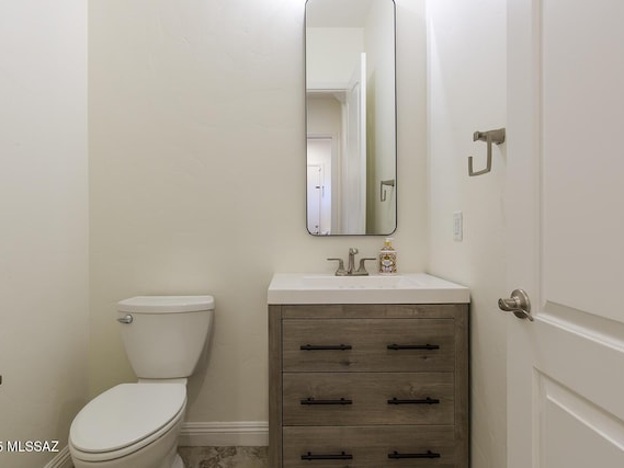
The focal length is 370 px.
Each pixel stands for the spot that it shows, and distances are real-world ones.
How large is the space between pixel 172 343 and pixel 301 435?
69cm

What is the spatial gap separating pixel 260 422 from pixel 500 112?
1.73 meters

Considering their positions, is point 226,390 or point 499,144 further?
point 226,390

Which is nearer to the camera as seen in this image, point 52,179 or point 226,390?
point 52,179

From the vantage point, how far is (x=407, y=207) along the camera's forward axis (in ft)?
6.29

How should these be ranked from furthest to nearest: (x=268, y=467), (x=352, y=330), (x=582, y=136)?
(x=268, y=467), (x=352, y=330), (x=582, y=136)

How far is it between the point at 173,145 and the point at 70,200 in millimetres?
531

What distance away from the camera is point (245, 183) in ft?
6.14

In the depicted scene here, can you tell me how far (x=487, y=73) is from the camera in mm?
1247

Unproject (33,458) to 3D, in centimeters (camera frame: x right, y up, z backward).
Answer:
(-111, -89, -148)

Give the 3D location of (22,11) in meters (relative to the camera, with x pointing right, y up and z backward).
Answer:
(-1.10, 0.85, -1.41)

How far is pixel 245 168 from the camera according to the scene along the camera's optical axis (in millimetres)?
1872

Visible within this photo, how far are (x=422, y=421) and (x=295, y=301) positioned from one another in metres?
0.65

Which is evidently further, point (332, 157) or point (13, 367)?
point (332, 157)

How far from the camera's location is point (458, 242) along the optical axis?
1.51 meters

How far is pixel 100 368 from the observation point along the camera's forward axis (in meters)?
1.88

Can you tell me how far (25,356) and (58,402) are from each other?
328 mm

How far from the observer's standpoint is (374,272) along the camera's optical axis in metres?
1.90

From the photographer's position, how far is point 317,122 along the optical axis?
1.86 m

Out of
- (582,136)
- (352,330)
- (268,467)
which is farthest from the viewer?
(268,467)

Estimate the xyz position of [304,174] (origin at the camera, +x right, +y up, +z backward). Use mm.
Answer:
(-39, 301, -1884)

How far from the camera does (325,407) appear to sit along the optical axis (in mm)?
1383

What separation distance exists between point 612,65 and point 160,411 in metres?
1.52
